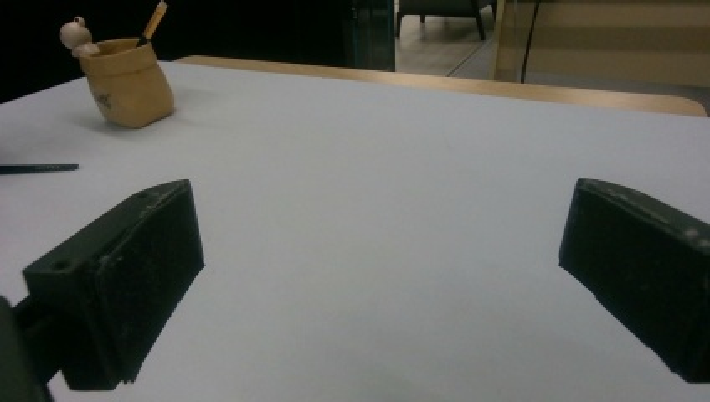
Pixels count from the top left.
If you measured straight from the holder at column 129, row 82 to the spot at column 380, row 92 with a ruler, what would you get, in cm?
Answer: around 26.3 centimeters
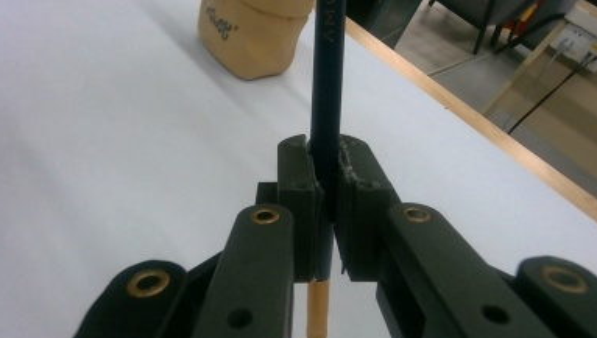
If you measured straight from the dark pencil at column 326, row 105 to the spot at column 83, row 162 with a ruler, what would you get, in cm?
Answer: around 14.4 centimeters
